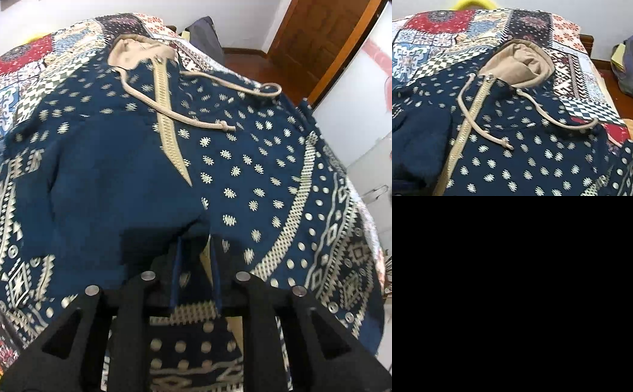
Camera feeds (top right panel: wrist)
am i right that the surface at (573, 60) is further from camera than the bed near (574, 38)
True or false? False.
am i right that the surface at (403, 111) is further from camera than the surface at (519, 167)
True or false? True.
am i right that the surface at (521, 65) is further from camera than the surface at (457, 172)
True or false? True.
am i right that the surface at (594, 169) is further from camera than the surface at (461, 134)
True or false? False.
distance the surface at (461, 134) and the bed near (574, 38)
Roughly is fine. That's roughly 57 cm.
